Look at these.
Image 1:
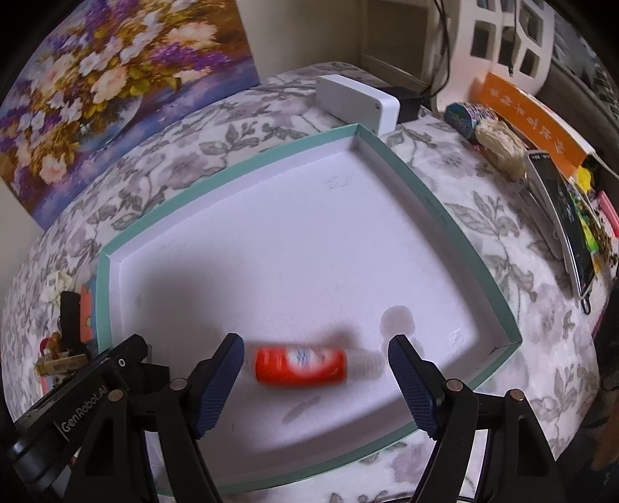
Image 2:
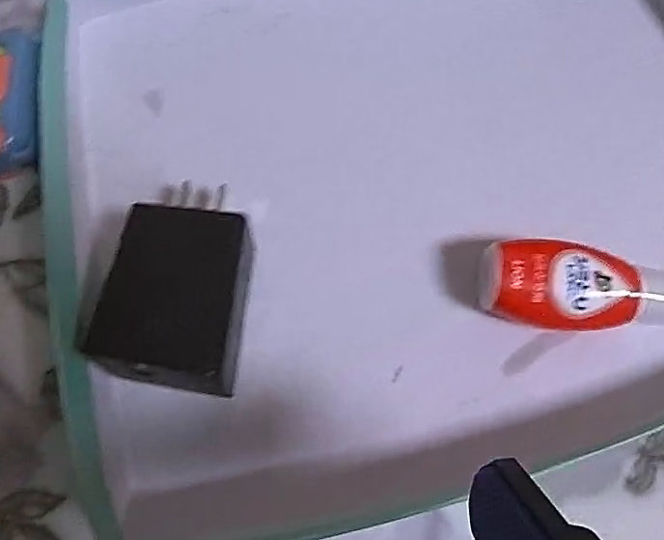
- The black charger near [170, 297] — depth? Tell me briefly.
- 0.161 metres.
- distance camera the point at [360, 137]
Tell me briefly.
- Estimated at 0.214 metres.
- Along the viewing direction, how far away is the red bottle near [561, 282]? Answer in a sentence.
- The depth is 0.173 metres.
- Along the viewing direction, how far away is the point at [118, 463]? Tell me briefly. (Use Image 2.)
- Around 0.168 metres.
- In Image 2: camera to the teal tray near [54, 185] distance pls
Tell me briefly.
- Roughly 0.178 metres from the viewpoint.
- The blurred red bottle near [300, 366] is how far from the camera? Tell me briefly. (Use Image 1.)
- Depth: 0.129 metres.
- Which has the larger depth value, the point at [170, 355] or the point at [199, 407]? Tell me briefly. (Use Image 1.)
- the point at [170, 355]
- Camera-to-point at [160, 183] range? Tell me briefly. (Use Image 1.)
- About 0.235 metres.
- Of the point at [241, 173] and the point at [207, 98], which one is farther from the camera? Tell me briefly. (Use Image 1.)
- Probably the point at [207, 98].
